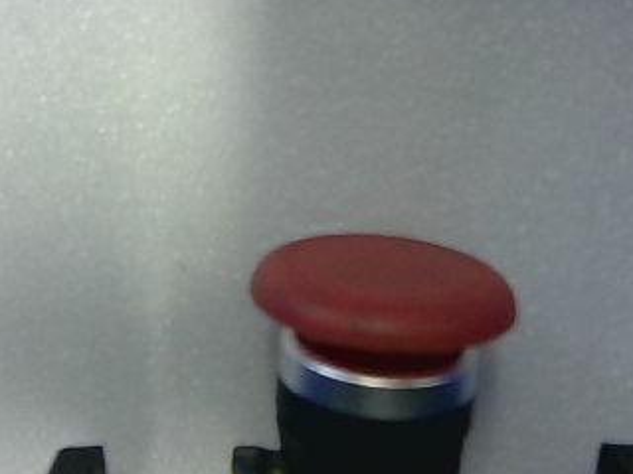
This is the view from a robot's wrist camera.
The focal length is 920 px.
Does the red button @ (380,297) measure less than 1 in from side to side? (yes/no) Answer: no
